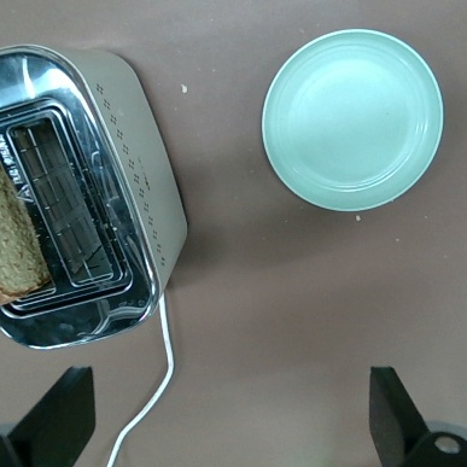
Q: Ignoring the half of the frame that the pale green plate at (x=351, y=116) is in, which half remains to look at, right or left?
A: left
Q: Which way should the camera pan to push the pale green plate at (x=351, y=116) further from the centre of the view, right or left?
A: left
